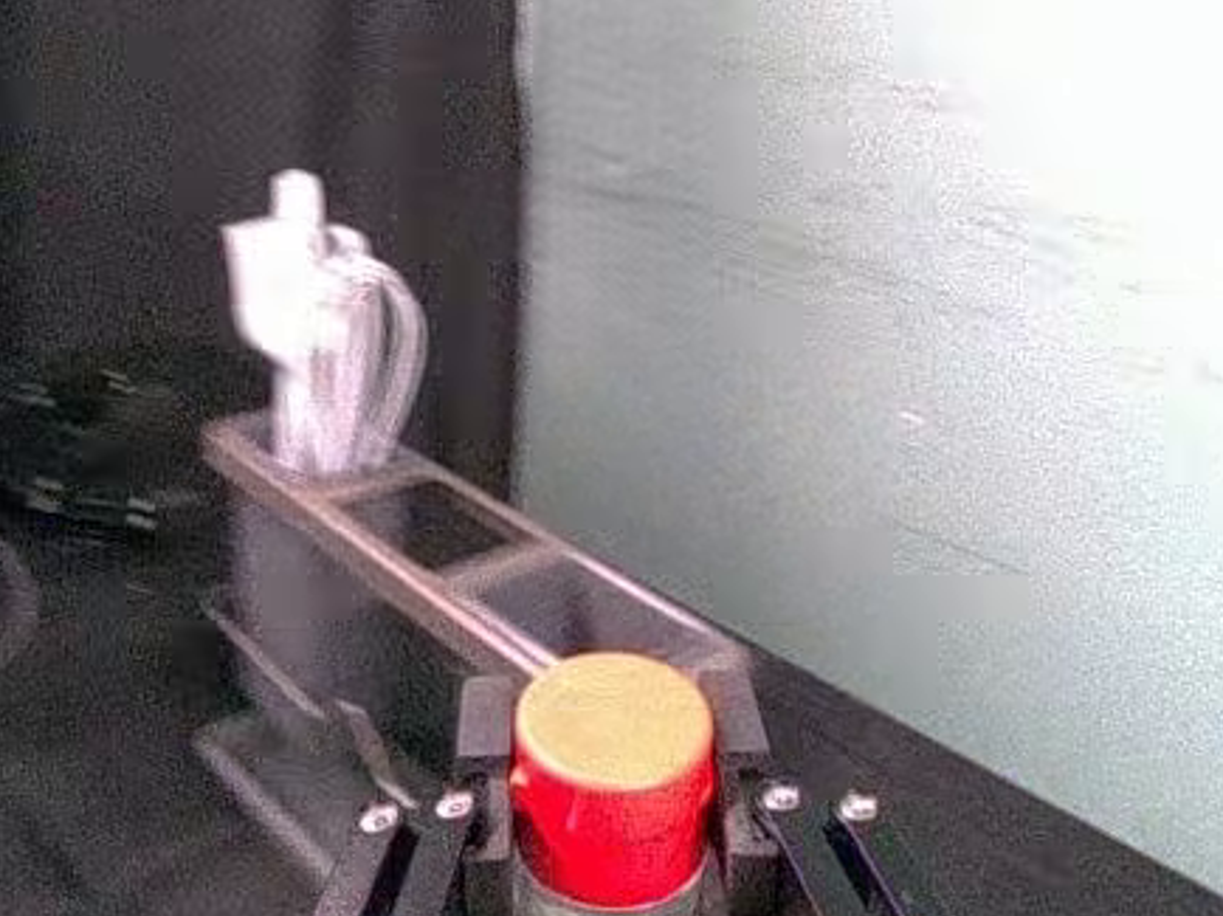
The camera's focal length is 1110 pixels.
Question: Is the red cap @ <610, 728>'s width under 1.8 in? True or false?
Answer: true

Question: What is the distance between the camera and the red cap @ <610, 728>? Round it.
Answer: 14 cm

